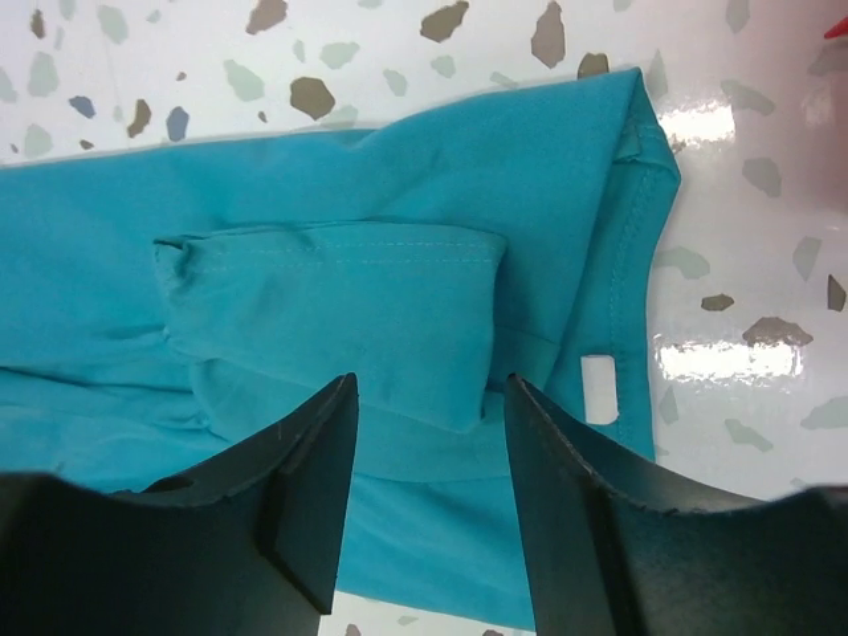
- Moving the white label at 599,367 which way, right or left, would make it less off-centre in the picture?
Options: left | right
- left
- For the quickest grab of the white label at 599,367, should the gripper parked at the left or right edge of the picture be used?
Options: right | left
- right
